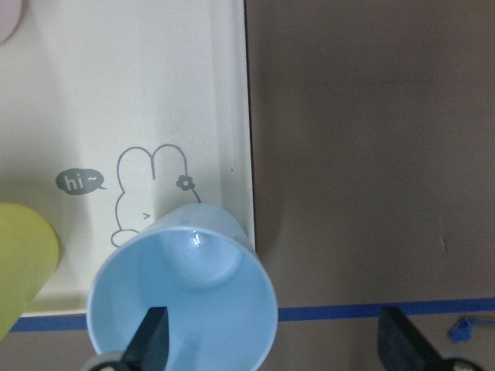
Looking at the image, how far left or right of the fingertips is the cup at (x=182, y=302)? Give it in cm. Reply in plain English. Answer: Measured left/right from the fingertips, the cup at (x=182, y=302) sits 5.2 cm to the left.
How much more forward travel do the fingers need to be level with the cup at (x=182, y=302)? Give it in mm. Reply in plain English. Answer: The approach-axis offset between the TCP and the cup at (x=182, y=302) is 45 mm.
